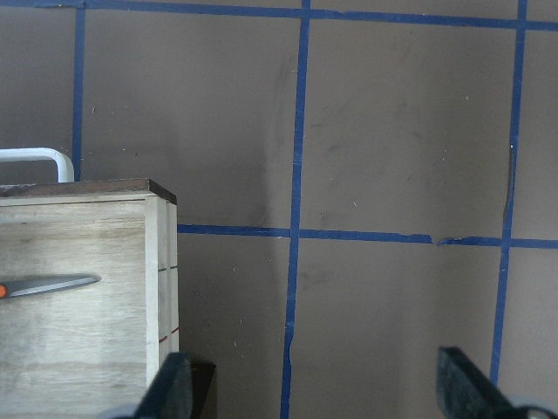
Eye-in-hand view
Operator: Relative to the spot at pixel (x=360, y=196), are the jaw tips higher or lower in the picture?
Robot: In the picture, the jaw tips appear lower than the spot at pixel (x=360, y=196).
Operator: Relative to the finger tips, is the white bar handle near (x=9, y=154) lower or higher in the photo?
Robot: The white bar handle near (x=9, y=154) is higher in the photo.
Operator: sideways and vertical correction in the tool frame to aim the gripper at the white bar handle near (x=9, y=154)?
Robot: Aligning the claw with the white bar handle near (x=9, y=154) in the gripper frame takes 22.8 cm left and 8.5 cm up.
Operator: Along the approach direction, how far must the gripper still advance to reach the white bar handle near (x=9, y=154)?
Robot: Looks like 16.6 cm.
